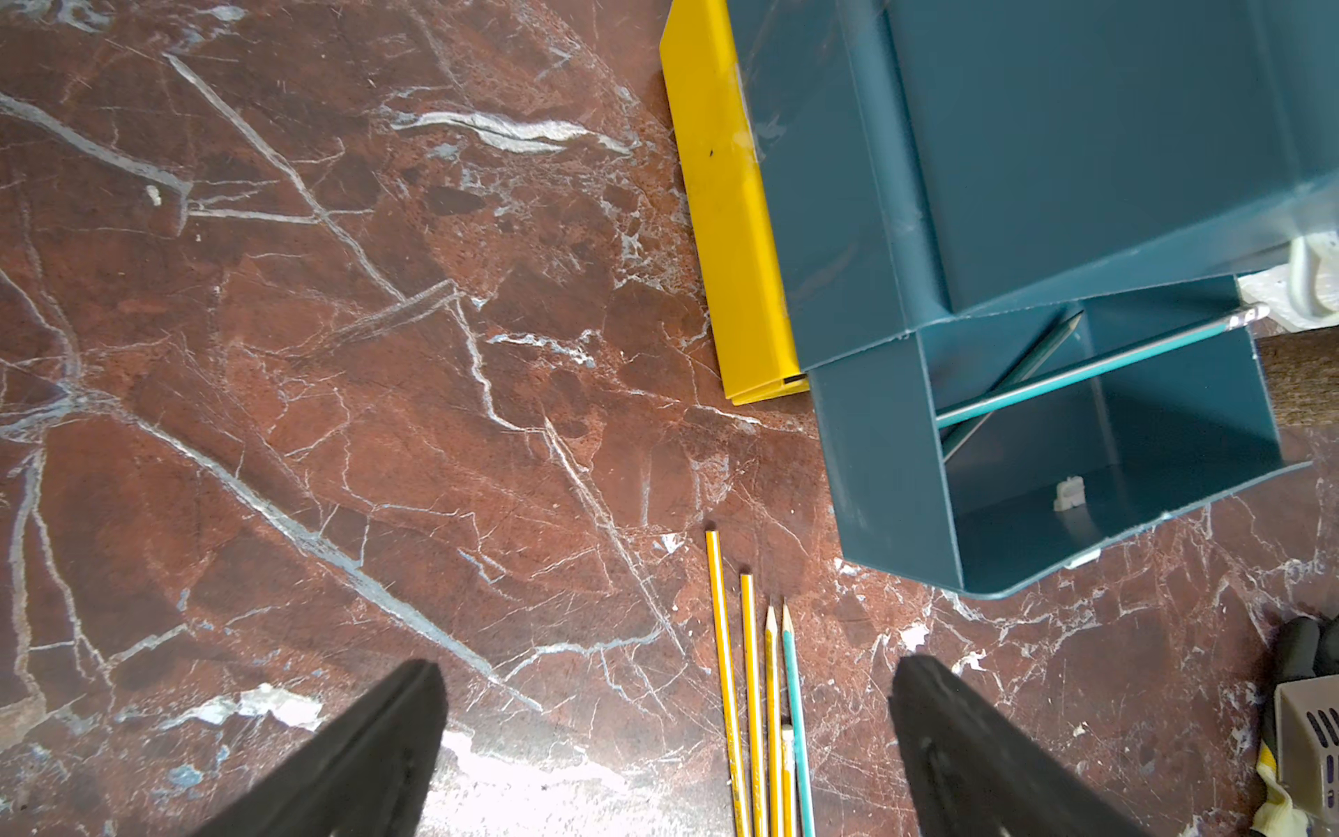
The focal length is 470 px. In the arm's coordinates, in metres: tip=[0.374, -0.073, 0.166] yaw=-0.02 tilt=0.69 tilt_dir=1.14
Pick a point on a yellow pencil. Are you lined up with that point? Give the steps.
Yellow pencil: pixel (713, 536)
Going straight down, the gripper lands at: (572, 568)
Offset right in the image ≈ 0.077 m
Offset up in the image ≈ 0.014 m
Image right, in the arm's axes = (cos(yaw), sin(yaw)) = (cos(-0.02), sin(-0.02)) = (1.000, -0.020)
Image up, in the arm's axes = (-sin(yaw), cos(yaw)) = (0.020, 1.000)
Move = offset right × image right + offset up × image up = 0.077 × (1.000, -0.020) + 0.014 × (0.020, 1.000) = (0.077, 0.012) m
New position = tip + move = (0.374, -0.073) + (0.077, 0.012) = (0.451, -0.061) m
Distance to move = √(0.077² + 0.012²) = 0.078 m
Lined up (within 0.02 m)? 0.078 ≥ 0.02, so no
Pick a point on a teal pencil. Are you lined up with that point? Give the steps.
Teal pencil: pixel (788, 626)
Going straight down, the gripper lands at: (572, 568)
Offset right in the image ≈ 0.124 m
Offset up in the image ≈ -0.036 m
Image right, in the arm's axes = (cos(yaw), sin(yaw)) = (cos(-0.02), sin(-0.02)) = (1.000, -0.020)
Image up, in the arm's axes = (-sin(yaw), cos(yaw)) = (0.020, 1.000)
Move = offset right × image right + offset up × image up = 0.124 × (1.000, -0.020) + (-0.036) × (0.020, 1.000) = (0.123, -0.038) m
New position = tip + move = (0.374, -0.073) + (0.123, -0.038) = (0.497, -0.111) m
Distance to move = √(0.123² + (-0.038)²) = 0.129 m
Lined up (within 0.02 m)? 0.129 ≥ 0.02, so no
